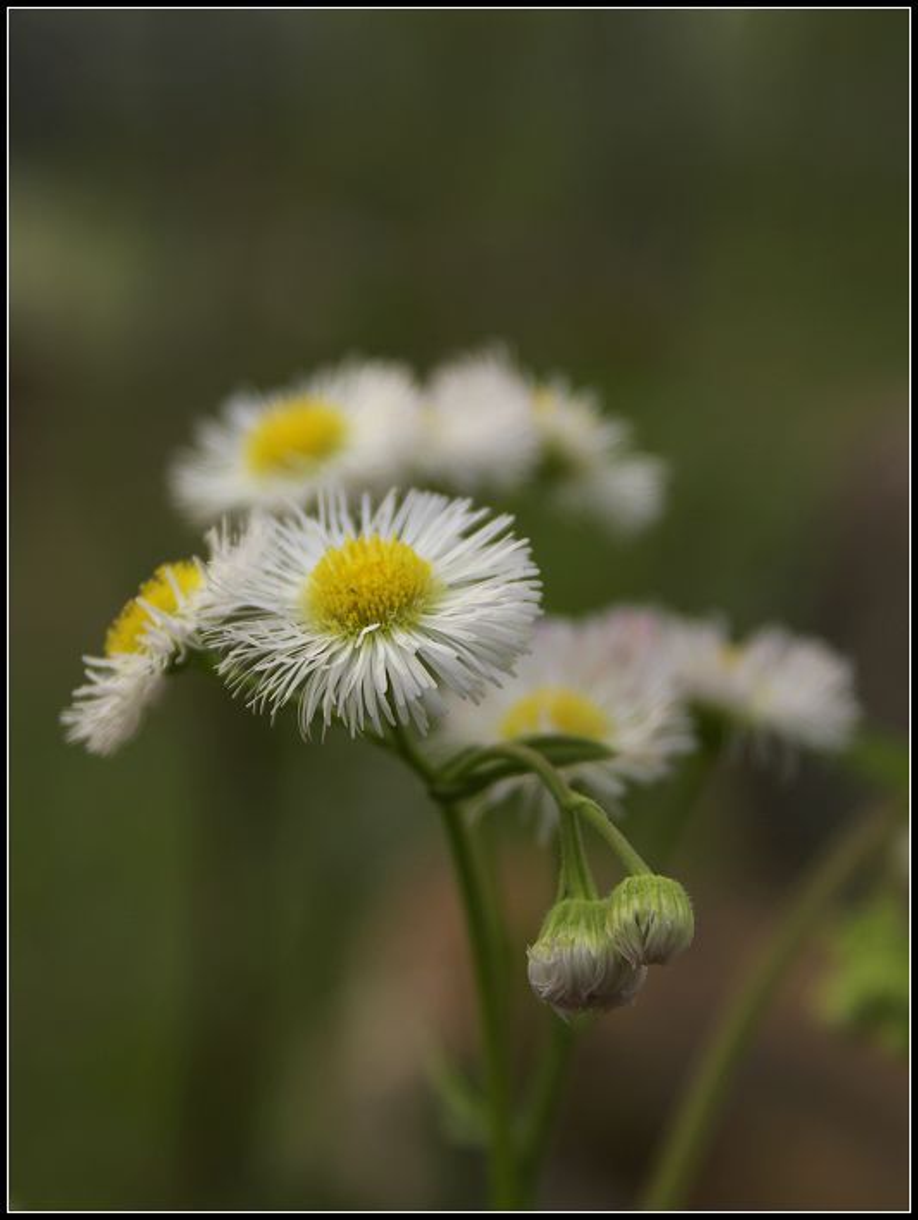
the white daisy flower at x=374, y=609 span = 1.9 centimetres
